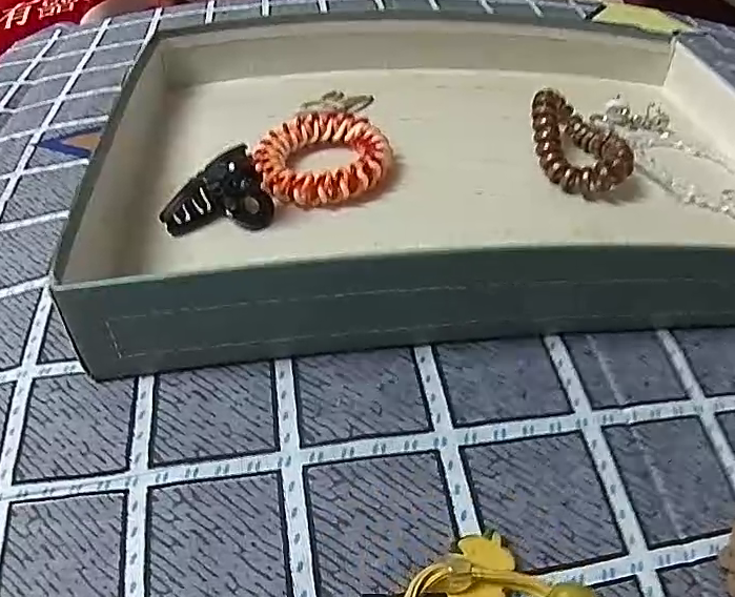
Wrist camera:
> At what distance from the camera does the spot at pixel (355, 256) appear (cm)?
15.8
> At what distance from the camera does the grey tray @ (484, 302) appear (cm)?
17.5
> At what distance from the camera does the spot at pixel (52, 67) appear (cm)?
37.3
